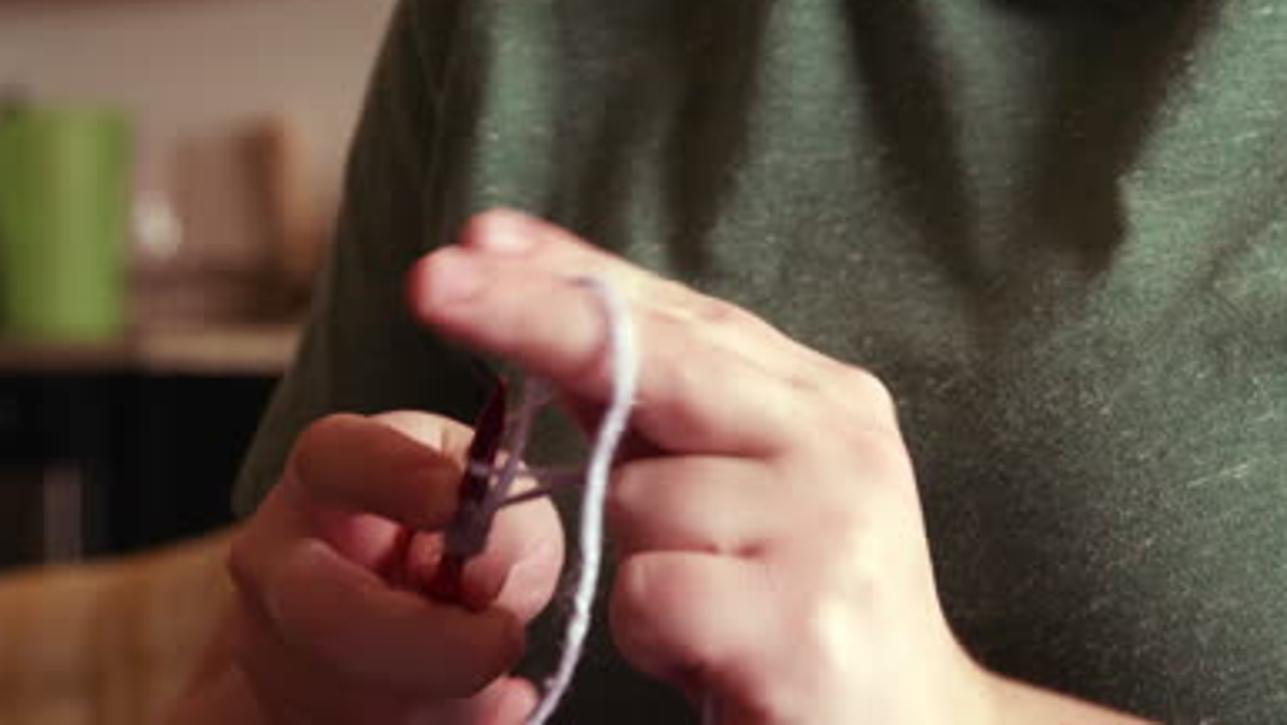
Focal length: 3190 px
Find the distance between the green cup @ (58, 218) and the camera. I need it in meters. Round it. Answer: 2.48 m
